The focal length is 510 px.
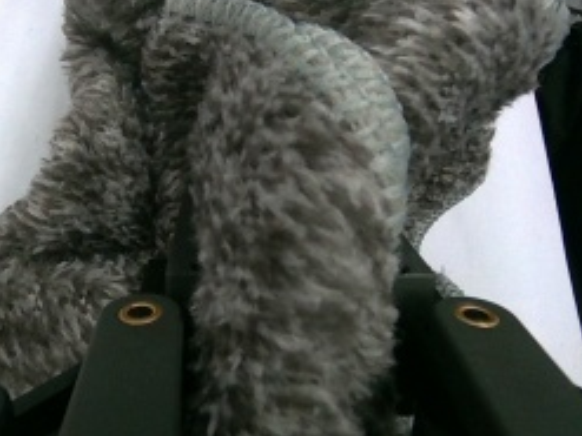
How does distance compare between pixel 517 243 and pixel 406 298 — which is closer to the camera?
pixel 406 298

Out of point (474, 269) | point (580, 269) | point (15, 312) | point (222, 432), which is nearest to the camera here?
point (222, 432)

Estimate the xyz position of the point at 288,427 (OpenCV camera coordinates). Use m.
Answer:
(0.000, 0.025, 0.062)

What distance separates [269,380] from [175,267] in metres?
0.025

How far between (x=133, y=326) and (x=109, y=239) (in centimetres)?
3.6

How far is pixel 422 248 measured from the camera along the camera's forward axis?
0.507ft

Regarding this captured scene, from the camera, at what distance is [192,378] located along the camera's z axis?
2.63 inches

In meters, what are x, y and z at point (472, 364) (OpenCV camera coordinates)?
(0.021, 0.017, 0.064)

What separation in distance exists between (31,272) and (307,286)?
0.195 ft

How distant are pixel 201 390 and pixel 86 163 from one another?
0.171ft

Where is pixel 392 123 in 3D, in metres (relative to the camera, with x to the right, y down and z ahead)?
(0.013, -0.012, 0.068)

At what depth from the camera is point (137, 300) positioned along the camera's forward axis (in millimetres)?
74

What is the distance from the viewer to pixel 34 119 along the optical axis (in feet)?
0.453

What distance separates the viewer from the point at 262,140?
69 millimetres

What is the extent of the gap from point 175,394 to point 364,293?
26mm

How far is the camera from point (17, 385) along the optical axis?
0.296 ft

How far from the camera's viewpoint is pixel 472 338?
6.9 cm

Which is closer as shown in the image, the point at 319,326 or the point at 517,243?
the point at 319,326

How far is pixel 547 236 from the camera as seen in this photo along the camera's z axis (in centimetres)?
16.7

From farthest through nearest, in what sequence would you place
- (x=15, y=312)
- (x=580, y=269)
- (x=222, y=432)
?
(x=580, y=269) → (x=15, y=312) → (x=222, y=432)

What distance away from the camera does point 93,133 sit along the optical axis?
0.095 meters

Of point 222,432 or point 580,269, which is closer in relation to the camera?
point 222,432

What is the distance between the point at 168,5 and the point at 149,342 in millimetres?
58
